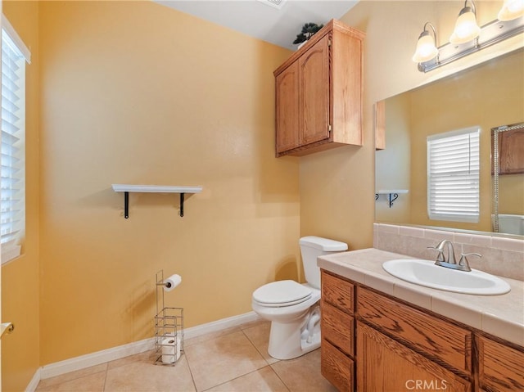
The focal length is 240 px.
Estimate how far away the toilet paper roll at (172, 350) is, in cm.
173.0
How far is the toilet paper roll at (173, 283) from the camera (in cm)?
174.7
